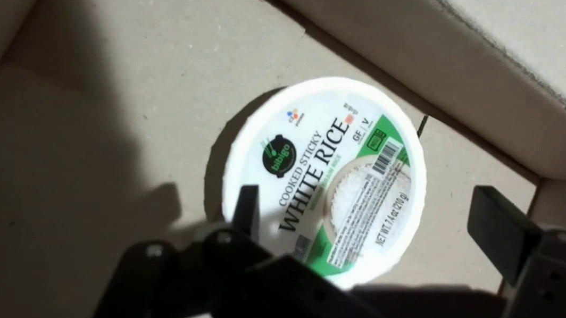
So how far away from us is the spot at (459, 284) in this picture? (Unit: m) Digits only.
0.313
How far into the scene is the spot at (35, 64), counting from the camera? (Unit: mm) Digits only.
208
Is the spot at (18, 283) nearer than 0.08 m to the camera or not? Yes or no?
No.
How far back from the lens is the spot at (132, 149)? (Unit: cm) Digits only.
22.5
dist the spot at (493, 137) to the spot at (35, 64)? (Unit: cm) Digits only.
31.6
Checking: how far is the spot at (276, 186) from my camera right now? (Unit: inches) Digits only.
9.2
